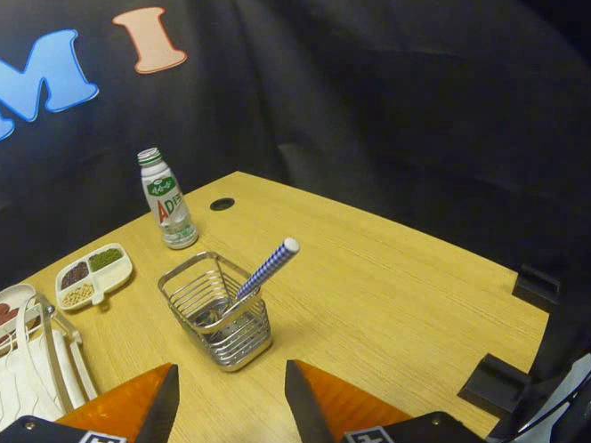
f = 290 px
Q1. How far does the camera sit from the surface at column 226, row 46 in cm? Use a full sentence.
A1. From where the picture was taken, the surface at column 226, row 46 is about 78.3 cm away.

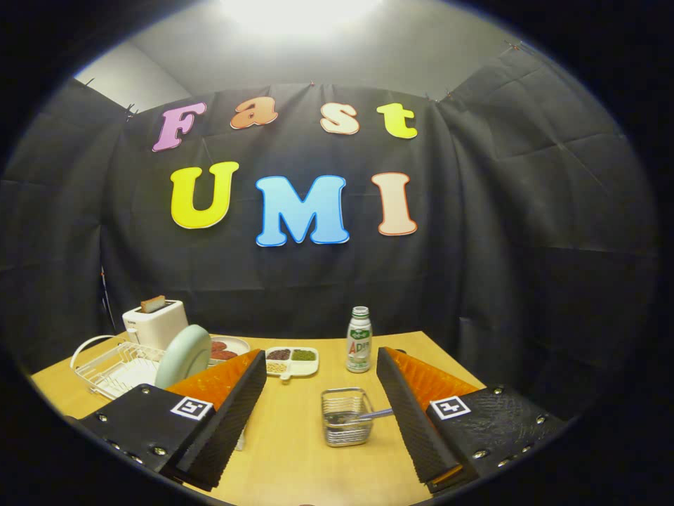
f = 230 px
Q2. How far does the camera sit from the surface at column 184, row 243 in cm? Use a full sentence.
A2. From where the picture was taken, the surface at column 184, row 243 is about 75.7 cm away.

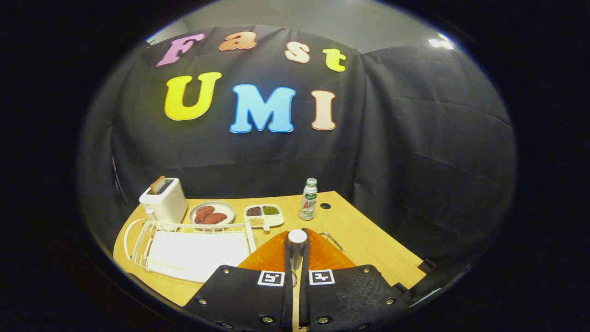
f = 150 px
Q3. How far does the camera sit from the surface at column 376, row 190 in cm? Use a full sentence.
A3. From where the picture was taken, the surface at column 376, row 190 is about 91.1 cm away.

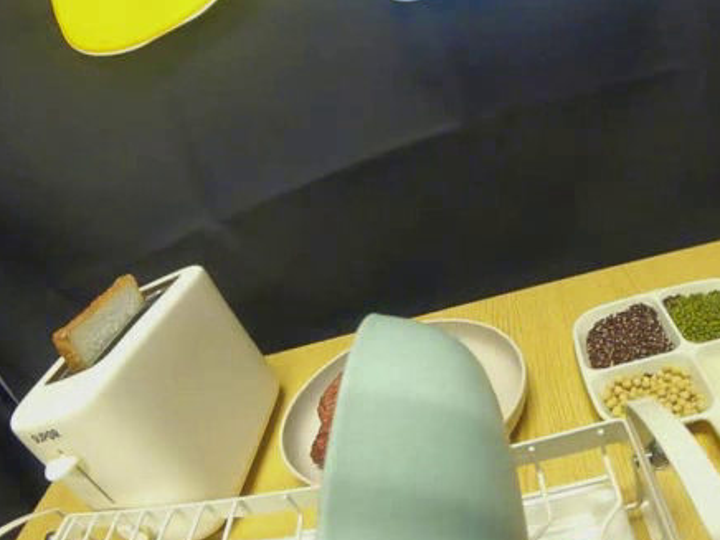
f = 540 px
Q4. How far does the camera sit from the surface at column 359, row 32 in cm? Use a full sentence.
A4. From where the picture was taken, the surface at column 359, row 32 is about 54.5 cm away.

